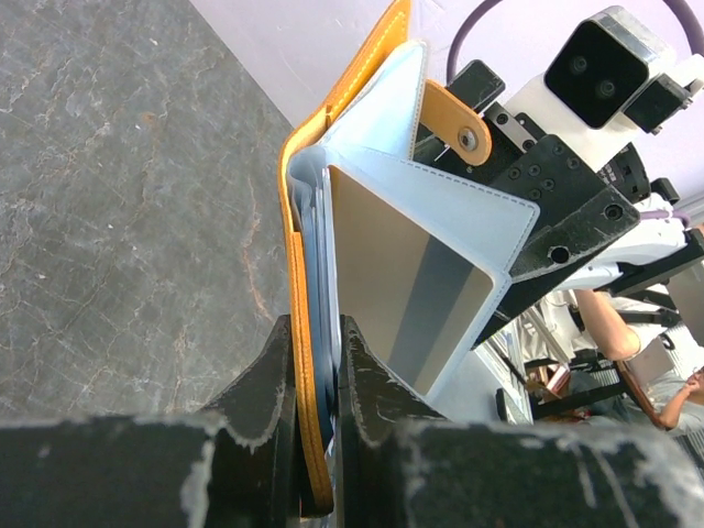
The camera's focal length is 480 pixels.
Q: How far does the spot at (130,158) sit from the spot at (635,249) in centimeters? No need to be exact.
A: around 47 cm
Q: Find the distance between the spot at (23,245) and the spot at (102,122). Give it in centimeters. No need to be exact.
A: around 15 cm
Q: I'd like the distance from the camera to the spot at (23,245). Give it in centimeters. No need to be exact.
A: around 29 cm
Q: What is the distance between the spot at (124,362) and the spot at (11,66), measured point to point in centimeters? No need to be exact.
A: around 24 cm
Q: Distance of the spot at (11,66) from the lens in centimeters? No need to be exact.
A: around 34 cm
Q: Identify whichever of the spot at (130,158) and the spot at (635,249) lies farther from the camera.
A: the spot at (635,249)
